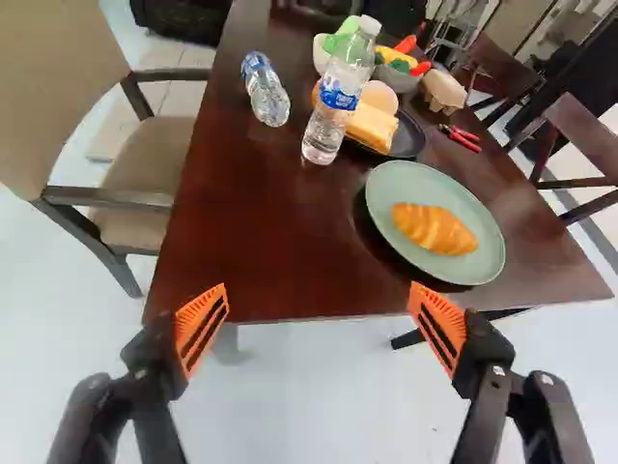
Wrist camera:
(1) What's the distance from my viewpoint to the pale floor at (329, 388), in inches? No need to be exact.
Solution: 33 in.
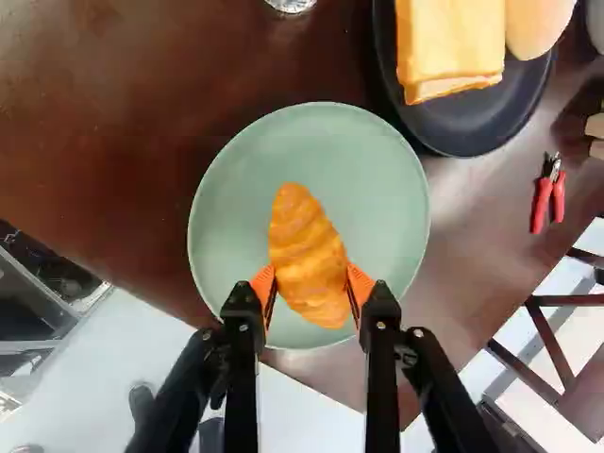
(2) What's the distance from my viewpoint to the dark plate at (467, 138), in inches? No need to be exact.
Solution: 10 in.
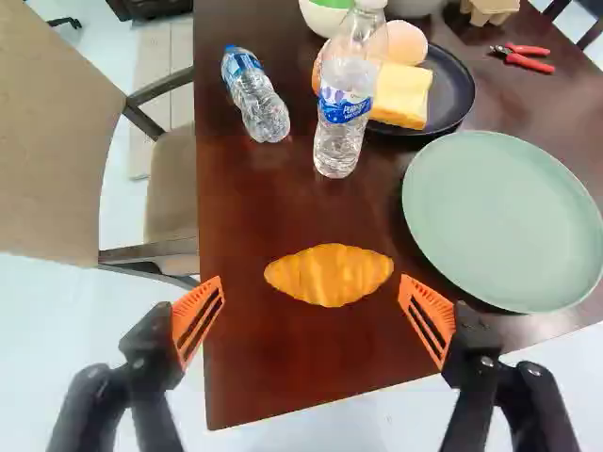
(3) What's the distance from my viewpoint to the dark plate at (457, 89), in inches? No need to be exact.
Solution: 15 in.
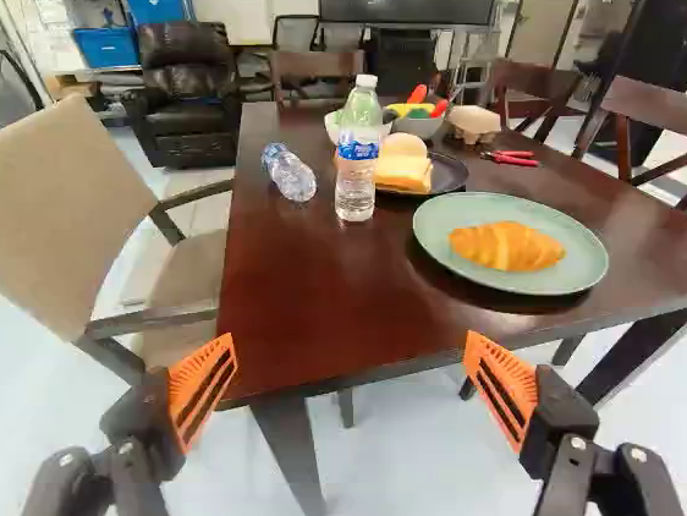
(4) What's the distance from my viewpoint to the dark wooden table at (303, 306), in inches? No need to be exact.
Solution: 13 in.
